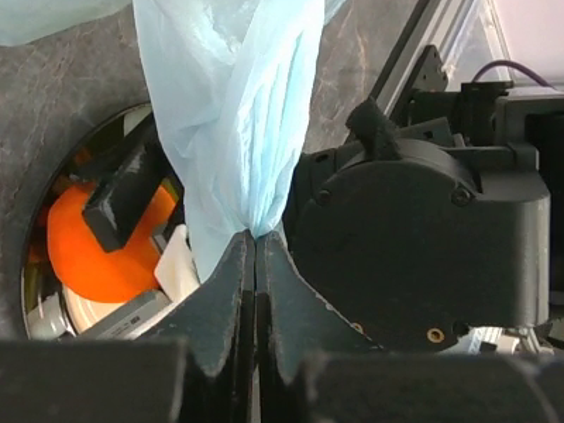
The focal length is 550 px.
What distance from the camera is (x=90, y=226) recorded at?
0.212 m

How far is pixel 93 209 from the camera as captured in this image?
0.208 meters

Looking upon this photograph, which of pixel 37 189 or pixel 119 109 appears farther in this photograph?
pixel 119 109

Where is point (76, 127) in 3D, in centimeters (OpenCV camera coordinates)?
(-13.1, -5.4, 34.6)

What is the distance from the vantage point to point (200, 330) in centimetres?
8.3

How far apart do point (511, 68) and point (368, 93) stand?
1.442 ft

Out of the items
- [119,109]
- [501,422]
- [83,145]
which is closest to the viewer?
[501,422]

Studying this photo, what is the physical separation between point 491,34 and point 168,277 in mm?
791

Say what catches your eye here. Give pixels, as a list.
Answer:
- bag [233, 44]

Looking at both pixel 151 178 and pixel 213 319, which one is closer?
pixel 213 319

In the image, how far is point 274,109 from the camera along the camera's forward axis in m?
0.138

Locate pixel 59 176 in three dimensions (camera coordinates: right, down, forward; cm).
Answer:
(-12.9, -2.0, 31.5)

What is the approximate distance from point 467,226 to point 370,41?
0.484m

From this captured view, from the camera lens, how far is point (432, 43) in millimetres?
704

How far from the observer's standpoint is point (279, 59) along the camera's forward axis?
136mm

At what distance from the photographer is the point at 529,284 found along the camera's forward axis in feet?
0.496

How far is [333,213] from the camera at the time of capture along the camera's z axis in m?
0.173

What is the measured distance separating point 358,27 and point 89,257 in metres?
0.402
